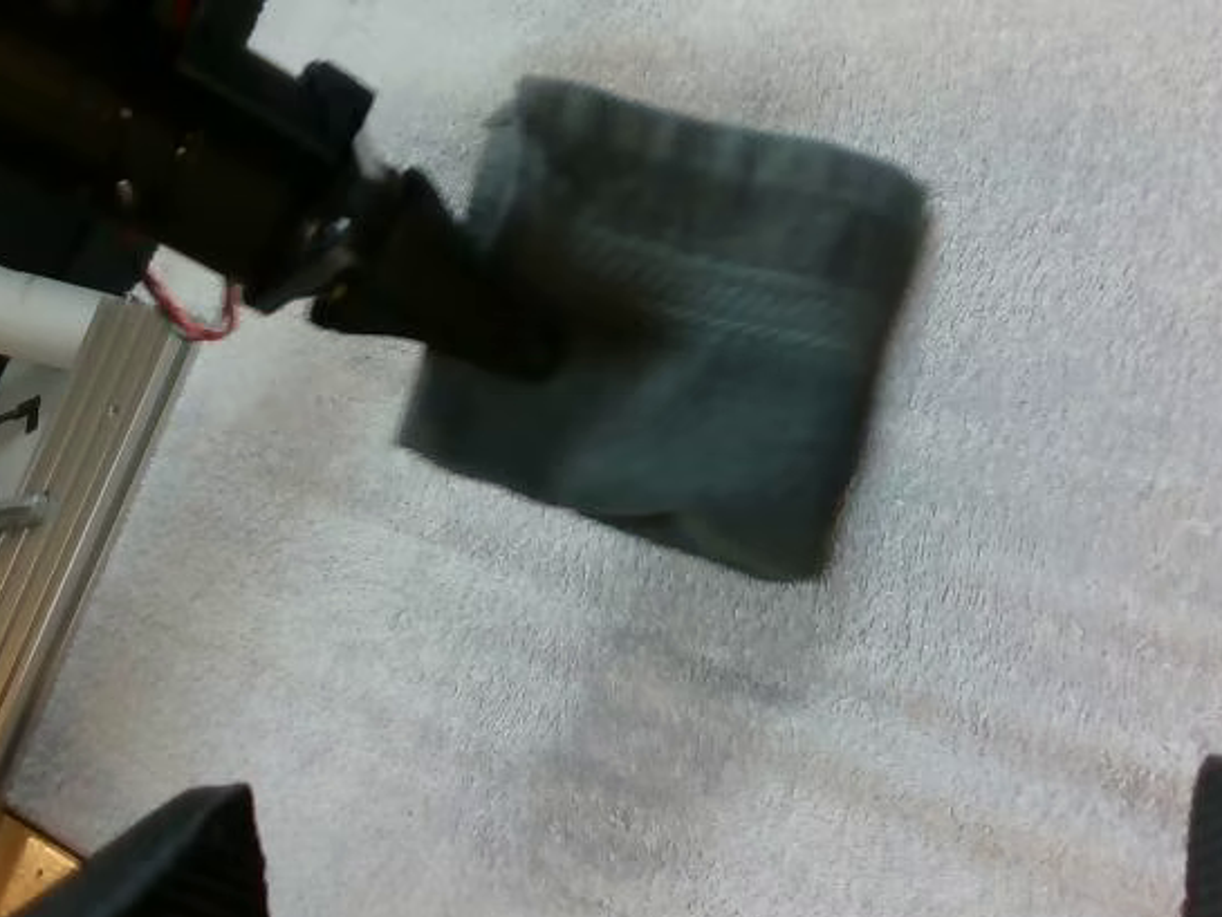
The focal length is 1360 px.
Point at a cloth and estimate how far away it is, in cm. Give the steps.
Position in the image: (720, 267)
Opposite edges: (609, 520), (722, 126)
Apparent span = √((722 - 609)² + (520 - 126)²) = 410 px
Actual span ≈ 14.8 cm
Distance = focal length × actual span / apparent span = 1360 × 14.8 / 410 = 49.1 cm
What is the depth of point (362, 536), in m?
0.600
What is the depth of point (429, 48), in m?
0.692
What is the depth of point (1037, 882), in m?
0.395
